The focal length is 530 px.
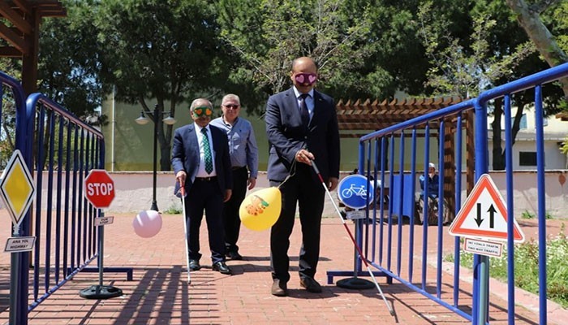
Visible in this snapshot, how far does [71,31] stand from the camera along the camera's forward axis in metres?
26.5

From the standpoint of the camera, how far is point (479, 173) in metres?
2.84

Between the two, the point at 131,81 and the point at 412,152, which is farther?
the point at 131,81

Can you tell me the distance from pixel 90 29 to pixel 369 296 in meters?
25.6

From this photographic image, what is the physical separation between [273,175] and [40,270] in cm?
267

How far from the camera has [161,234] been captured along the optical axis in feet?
32.1

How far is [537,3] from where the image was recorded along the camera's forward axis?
573 centimetres

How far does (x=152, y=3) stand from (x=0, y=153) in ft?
37.3

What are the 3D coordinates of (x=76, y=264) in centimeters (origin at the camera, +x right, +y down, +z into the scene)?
(-188, 92, 480)

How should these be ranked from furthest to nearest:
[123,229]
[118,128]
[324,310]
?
[118,128] → [123,229] → [324,310]

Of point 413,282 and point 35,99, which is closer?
point 35,99

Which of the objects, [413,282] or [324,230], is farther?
[324,230]

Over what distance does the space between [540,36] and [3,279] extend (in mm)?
5843

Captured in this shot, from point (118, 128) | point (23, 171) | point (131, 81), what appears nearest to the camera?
point (23, 171)

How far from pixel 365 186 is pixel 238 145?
2052 mm

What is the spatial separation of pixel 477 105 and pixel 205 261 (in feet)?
14.2

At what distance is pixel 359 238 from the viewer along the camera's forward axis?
503cm

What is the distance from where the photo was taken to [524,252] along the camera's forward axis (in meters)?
5.95

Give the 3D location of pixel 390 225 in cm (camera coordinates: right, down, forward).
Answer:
(97, 57, 484)

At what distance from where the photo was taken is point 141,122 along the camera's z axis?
19188 mm

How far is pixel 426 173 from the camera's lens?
13.1 feet

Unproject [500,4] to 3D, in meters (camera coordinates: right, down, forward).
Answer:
(9.81, -7.16, 24.08)

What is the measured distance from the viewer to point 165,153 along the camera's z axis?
27.0m
